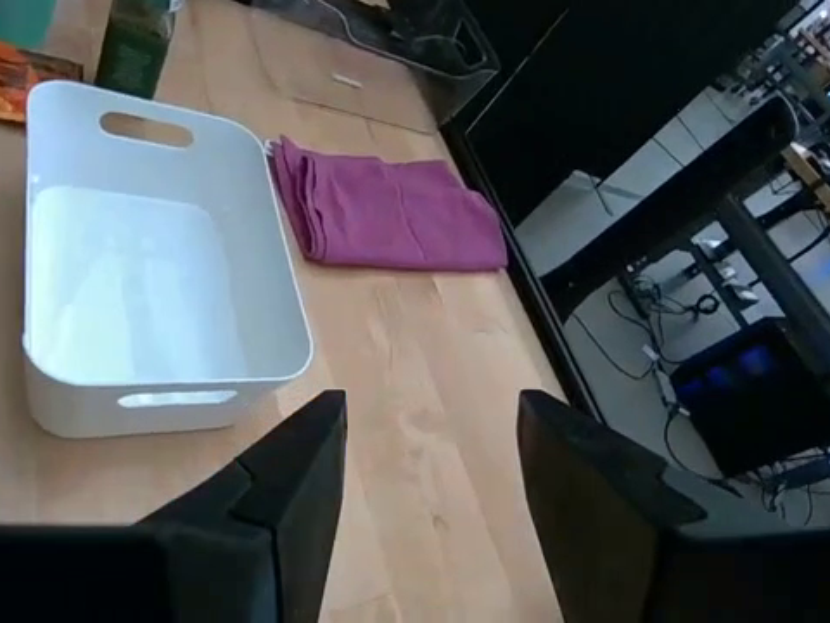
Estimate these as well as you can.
Turning the photo 90 degrees so its left edge becomes the bottom, would the green-lidded jar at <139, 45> be above or below the gripper?
=> below
Scanning the camera image from right to left, does the green-lidded jar show up later than the gripper?
=> yes
Suppose the white plastic bin at <165, 334> gets bumped leftward in the photo. Does that move it toward the centre?
=> no
